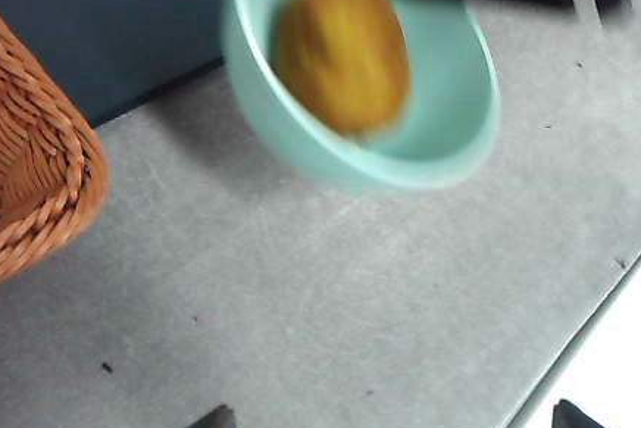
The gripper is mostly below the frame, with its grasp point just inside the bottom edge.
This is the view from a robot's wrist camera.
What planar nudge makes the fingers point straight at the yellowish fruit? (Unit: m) 0.025 left, then 0.052 up
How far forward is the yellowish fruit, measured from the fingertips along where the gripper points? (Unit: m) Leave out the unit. 0.213
